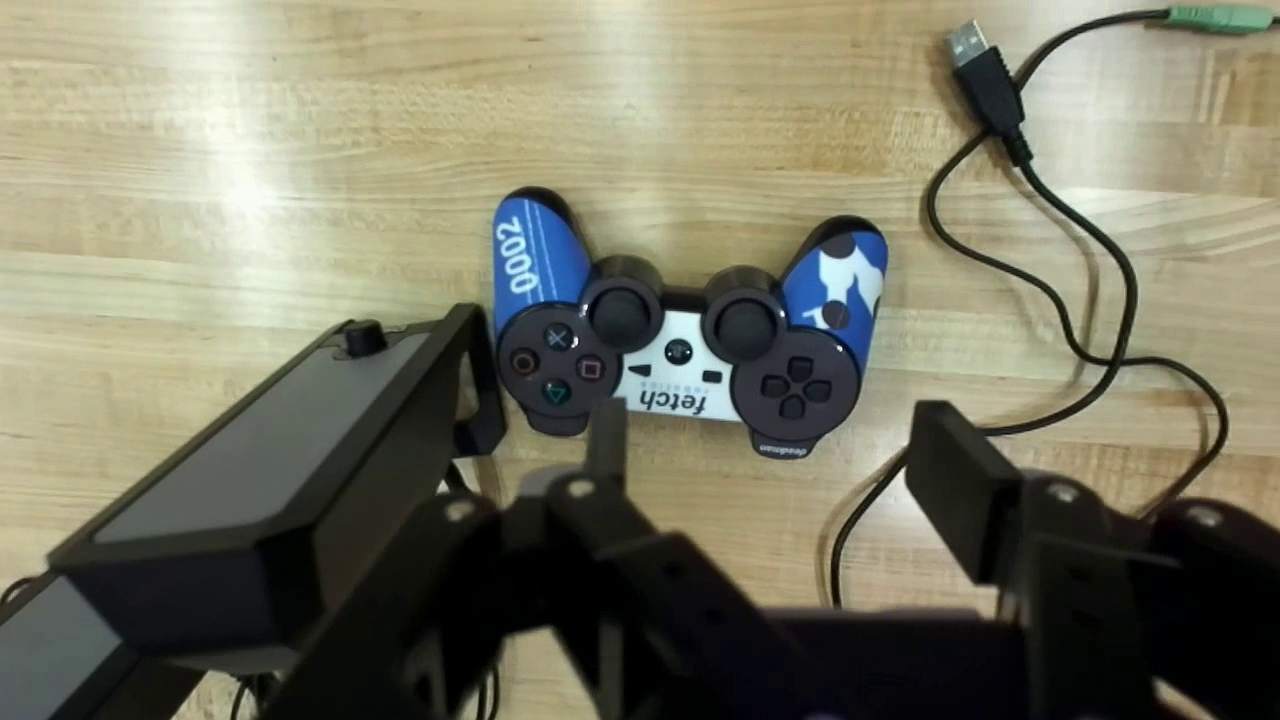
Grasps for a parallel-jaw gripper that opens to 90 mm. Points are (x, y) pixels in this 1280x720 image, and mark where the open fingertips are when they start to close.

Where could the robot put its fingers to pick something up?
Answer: [[665, 423], [685, 243]]

